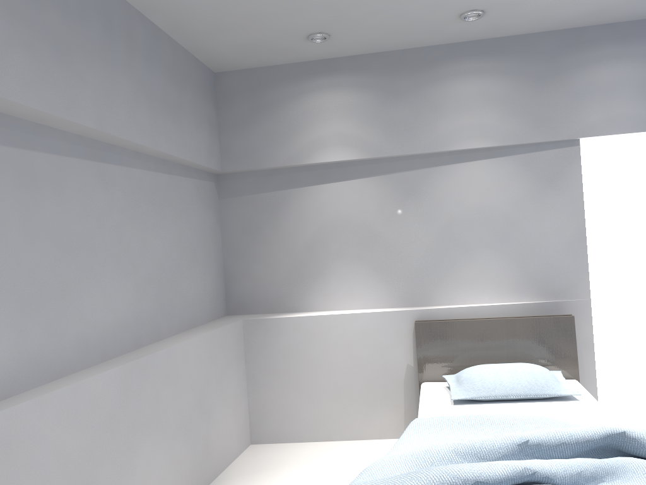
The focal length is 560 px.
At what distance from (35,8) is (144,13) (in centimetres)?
98

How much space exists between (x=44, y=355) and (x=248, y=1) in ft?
6.79

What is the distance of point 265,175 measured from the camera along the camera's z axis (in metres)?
4.28

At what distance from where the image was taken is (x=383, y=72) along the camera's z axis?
402cm

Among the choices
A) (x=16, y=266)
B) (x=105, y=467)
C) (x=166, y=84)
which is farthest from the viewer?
(x=166, y=84)

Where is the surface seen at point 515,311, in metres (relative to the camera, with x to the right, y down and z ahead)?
(1.33, 0.47, 3.87)

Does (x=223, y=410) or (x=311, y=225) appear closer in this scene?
(x=223, y=410)

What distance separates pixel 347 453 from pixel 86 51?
9.33 ft

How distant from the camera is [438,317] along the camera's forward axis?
3.91m

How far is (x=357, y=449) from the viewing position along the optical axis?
379cm

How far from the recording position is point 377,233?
13.5 feet

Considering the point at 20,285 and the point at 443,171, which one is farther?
the point at 443,171

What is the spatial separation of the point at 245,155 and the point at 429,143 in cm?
135

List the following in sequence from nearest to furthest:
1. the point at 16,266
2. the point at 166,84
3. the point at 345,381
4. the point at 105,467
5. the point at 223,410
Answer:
the point at 16,266 → the point at 105,467 → the point at 166,84 → the point at 223,410 → the point at 345,381

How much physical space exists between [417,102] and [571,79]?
1035 mm

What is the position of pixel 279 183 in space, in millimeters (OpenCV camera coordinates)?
(-329, -448, 4253)

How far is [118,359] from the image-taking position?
2.78 m

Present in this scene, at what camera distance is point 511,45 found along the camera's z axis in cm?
387

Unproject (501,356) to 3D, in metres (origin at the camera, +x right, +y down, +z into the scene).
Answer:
(1.19, 0.76, 3.72)

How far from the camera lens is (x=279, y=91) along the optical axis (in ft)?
13.6

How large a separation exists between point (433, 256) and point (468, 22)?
1577mm

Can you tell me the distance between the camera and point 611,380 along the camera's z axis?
16.5 ft

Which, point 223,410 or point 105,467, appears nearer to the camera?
point 105,467
